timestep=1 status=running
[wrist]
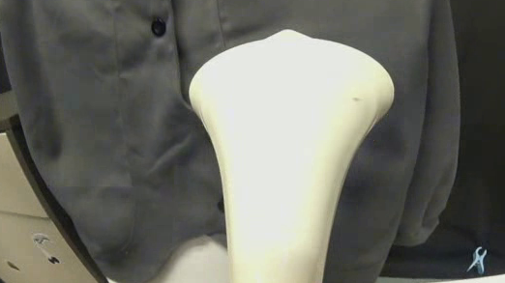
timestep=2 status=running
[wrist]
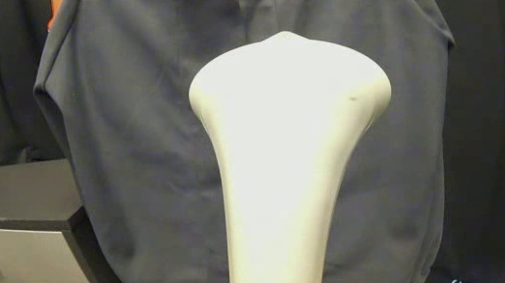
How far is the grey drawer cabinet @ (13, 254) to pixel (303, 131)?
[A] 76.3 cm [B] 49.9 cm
[B] 49.9 cm
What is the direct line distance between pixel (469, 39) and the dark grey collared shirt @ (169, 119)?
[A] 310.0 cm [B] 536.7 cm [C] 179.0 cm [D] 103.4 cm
[D] 103.4 cm
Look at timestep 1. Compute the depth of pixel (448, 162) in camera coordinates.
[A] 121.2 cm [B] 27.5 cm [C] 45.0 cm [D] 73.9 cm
[B] 27.5 cm
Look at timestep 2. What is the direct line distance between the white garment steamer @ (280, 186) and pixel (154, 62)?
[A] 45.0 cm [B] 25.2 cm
[B] 25.2 cm
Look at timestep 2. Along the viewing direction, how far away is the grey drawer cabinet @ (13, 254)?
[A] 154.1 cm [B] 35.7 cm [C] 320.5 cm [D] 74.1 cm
[B] 35.7 cm
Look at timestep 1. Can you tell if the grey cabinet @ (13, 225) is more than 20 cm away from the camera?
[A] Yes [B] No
[A] Yes
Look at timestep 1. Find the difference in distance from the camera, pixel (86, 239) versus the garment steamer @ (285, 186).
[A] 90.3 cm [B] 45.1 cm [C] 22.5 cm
[C] 22.5 cm
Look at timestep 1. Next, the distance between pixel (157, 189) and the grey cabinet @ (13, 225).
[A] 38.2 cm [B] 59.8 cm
[A] 38.2 cm
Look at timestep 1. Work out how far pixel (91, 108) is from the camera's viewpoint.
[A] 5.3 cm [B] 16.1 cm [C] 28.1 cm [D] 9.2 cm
[C] 28.1 cm
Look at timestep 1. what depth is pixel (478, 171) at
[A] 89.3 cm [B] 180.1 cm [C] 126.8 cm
[A] 89.3 cm
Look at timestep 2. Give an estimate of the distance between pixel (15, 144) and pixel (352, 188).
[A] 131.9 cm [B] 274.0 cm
[A] 131.9 cm
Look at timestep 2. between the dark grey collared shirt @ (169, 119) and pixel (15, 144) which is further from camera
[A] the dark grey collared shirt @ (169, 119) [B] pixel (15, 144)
[B] pixel (15, 144)
